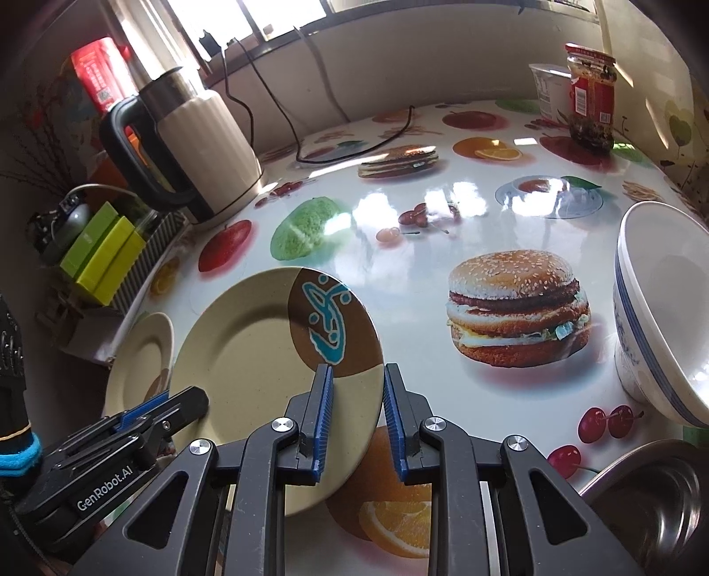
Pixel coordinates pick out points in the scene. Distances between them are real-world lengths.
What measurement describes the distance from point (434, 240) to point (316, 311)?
103 millimetres

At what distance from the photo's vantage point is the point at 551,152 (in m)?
0.211

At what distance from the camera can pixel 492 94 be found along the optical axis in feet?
1.127

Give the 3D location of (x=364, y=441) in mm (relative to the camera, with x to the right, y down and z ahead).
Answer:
(5, 59, 104)

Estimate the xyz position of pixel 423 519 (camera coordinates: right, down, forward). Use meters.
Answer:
(0.033, 0.103, 0.094)

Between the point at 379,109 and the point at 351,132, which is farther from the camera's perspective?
the point at 379,109

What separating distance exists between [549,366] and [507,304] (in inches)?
1.77

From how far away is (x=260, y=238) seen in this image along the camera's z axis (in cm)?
27.3

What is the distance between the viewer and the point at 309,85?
0.390 meters

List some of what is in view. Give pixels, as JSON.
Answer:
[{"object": "bowl", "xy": [665, 310]}]

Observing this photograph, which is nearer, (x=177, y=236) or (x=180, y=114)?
(x=180, y=114)

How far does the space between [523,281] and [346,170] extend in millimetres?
240

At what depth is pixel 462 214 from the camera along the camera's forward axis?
7.72 inches

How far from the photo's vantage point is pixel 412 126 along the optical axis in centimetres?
33.6

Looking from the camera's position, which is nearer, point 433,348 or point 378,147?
point 433,348

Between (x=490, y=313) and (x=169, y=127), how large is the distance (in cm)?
38.0

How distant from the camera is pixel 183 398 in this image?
129 mm

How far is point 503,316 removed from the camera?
0.140 metres
